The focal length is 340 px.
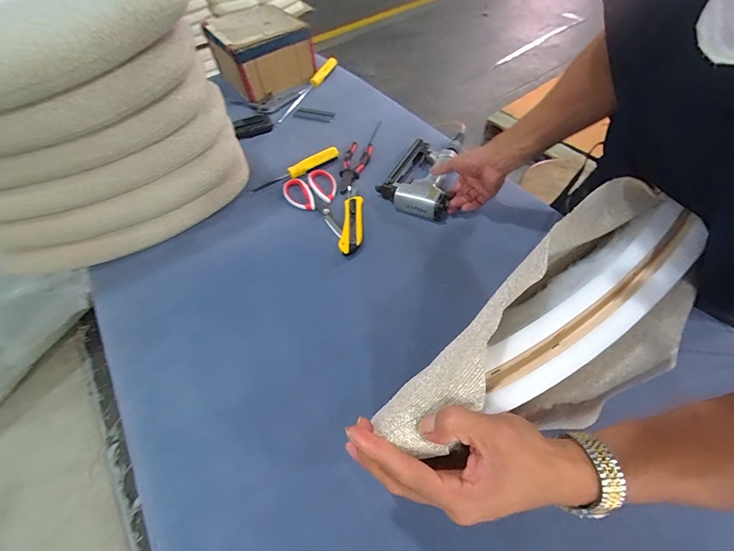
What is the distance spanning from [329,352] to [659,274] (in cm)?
38.6

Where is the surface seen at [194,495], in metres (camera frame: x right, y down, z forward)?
(-0.199, 0.253, 0.393)

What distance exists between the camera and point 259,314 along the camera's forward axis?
537 millimetres

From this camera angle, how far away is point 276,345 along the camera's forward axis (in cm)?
50.7

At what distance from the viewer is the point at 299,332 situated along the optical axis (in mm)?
518

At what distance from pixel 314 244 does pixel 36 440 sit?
1.38 m

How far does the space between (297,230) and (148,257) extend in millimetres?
279

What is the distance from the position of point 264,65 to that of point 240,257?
529mm

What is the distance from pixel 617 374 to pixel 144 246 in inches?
28.63

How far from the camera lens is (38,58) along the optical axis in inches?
15.51

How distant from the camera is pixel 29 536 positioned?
3.481 feet

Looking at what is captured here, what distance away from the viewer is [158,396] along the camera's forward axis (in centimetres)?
46.4

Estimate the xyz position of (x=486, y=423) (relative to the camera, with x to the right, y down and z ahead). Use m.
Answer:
(0.079, 0.098, 0.225)

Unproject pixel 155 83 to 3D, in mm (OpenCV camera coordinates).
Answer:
(-288, -261, 463)

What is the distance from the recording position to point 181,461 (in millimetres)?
413

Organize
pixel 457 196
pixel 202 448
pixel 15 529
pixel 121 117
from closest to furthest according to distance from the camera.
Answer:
pixel 202 448, pixel 121 117, pixel 457 196, pixel 15 529

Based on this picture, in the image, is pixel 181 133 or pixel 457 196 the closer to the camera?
pixel 181 133

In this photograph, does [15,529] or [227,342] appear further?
[15,529]

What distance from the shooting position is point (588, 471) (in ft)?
0.75

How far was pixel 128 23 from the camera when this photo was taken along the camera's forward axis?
41.4 cm

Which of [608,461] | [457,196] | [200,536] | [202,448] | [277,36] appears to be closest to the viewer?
[608,461]

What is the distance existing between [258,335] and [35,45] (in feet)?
1.42

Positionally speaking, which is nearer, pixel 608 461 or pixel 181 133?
pixel 608 461
